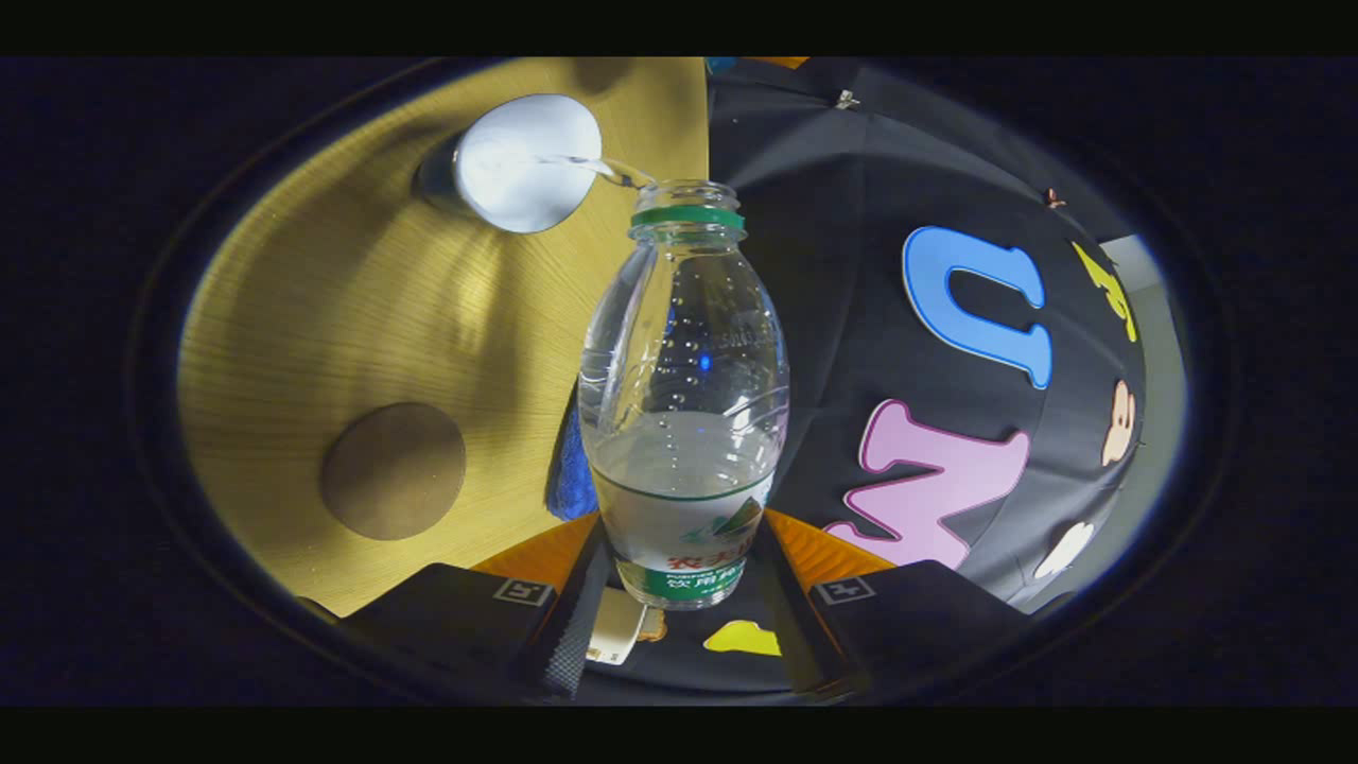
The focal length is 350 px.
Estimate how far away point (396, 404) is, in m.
0.12
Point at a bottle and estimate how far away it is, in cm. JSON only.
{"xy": [681, 401], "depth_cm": 8.9}
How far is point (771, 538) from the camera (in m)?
0.12
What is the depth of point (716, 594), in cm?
13.4
